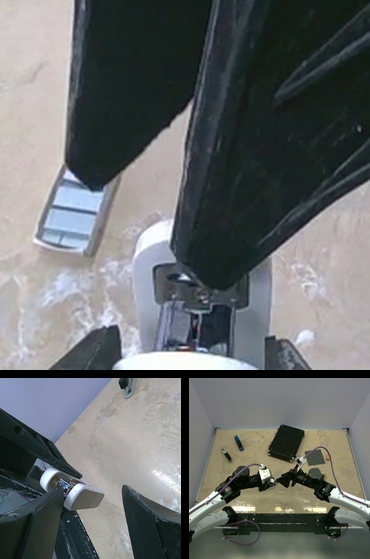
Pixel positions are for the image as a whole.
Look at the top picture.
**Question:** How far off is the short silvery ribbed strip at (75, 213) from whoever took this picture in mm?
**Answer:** roughly 388 mm

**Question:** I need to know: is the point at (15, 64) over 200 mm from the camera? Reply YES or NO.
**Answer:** YES

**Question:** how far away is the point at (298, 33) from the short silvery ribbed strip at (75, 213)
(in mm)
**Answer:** roughly 286 mm

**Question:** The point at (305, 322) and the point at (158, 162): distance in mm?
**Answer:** roughly 125 mm

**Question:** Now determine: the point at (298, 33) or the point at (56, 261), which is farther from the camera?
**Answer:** the point at (56, 261)

